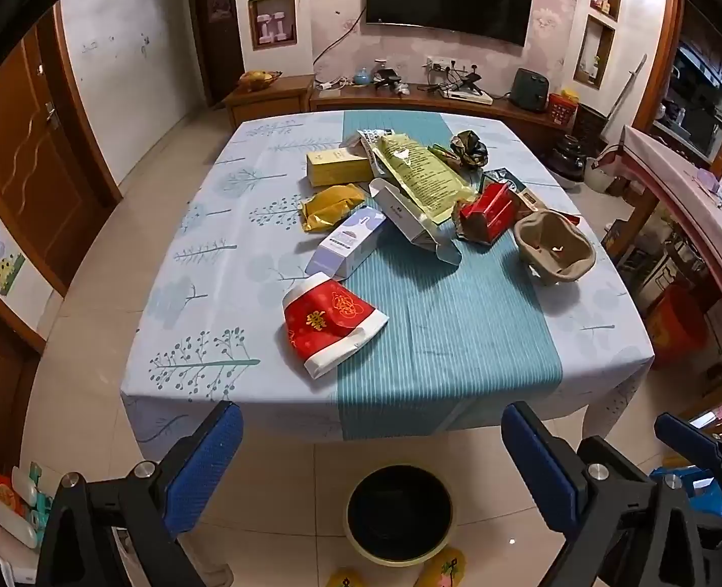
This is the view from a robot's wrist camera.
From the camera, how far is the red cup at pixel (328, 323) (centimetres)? 26.4 cm
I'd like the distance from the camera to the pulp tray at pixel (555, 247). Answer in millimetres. 353 mm
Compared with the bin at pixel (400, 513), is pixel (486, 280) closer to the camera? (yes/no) yes
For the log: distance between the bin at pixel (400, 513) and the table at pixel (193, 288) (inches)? 29.5 in
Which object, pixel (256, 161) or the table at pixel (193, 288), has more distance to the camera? pixel (256, 161)
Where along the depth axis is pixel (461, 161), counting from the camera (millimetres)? 455 mm
